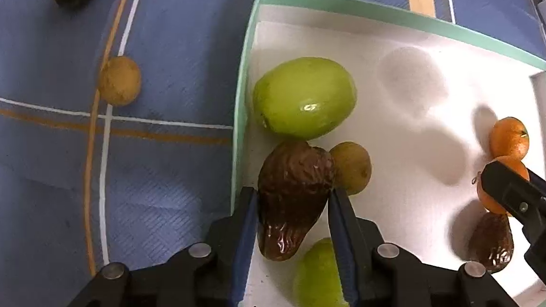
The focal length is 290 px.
Judging by depth from the camera, is the white tray at x=433, y=83 farther or closer than the dark brown wrinkled fruit at x=296, y=177?
Options: farther | closer
farther
I'm trying to figure out the layout here. Is the wrinkly brown avocado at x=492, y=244 on the left or the right of the dark brown wrinkled fruit at x=296, y=177 in the photo?
Options: left | right
right
Look at the white tray at x=433, y=83. Is the small yellow-brown fruit at x=119, y=81 farther from the camera than that, or closer?
Options: closer | farther
closer
With respect to the wrinkly brown avocado, does the white tray at x=433, y=83 appear down or up in the frame?
Options: up | down
up
Compared to the white tray at x=433, y=83, is the small yellow-brown fruit at x=119, y=81 more to the left or to the right in this photo?
Options: right | left
left
Relative to the photo, should the dark brown wrinkled fruit at x=296, y=177 be pushed down or up so it arrives at the wrinkly brown avocado?
Options: up | down
down
To get to the small yellow-brown fruit at x=119, y=81, what vertical direction in the photo does the wrinkly brown avocado need to move in?
Options: down | up
up
